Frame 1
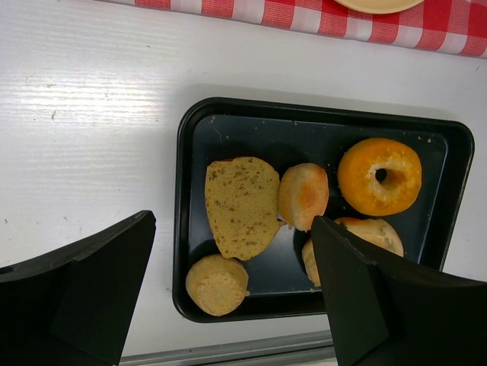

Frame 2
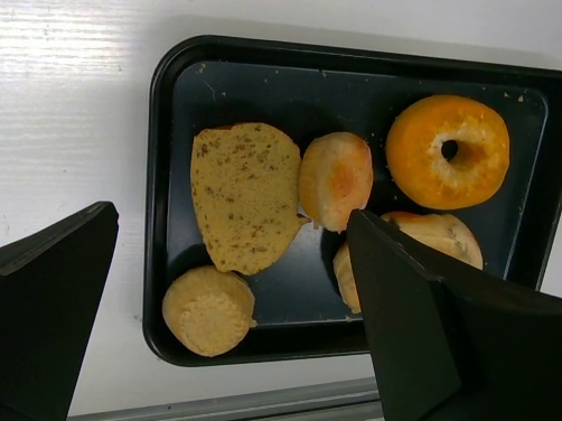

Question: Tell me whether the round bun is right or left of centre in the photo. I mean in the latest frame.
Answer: Right

